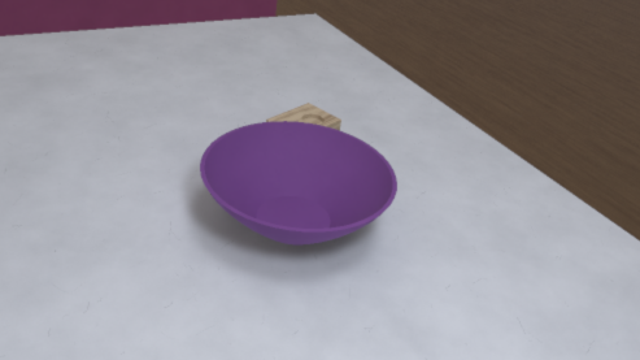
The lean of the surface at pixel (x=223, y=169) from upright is 40 deg.
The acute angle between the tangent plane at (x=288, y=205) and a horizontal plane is 0 deg.
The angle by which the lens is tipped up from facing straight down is 56 deg.
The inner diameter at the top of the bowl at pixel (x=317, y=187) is 0.154 meters.
